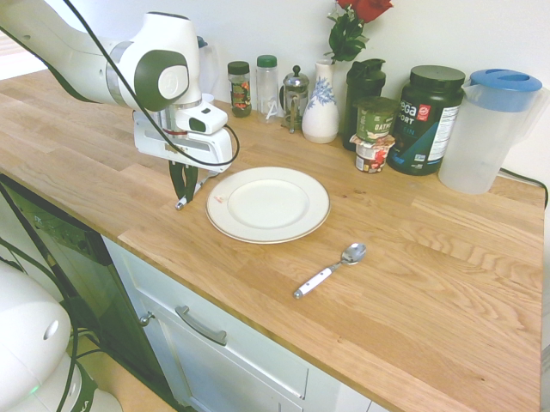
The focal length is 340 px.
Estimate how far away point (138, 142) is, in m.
0.664
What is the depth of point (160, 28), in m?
0.491
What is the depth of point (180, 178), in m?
0.687
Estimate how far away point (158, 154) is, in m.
0.663
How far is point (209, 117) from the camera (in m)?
0.587
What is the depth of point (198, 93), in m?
0.586
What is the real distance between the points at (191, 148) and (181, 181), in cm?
9.3
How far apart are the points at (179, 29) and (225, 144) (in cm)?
19.3
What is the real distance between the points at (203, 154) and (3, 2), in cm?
35.0
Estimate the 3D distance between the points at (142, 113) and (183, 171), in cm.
13.0
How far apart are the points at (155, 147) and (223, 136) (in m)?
0.145
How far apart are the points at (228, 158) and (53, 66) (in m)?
0.290
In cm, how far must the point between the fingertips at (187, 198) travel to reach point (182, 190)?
2.5
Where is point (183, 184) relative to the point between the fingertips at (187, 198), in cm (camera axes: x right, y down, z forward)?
-0.3, -3.0, -2.1
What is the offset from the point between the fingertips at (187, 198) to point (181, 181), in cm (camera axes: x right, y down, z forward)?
-0.5, -3.4, -3.0
